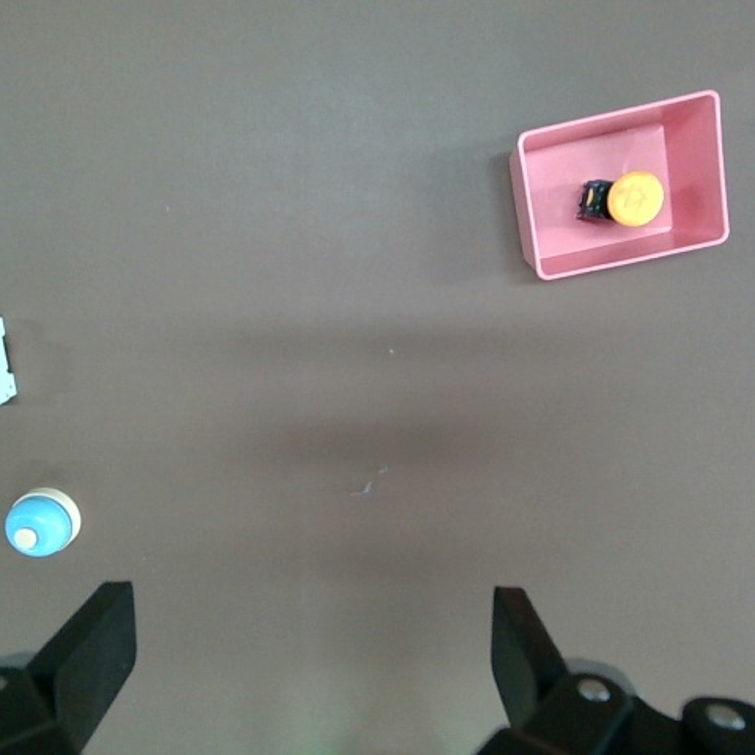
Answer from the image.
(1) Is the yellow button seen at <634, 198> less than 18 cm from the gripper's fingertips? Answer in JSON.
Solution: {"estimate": false}
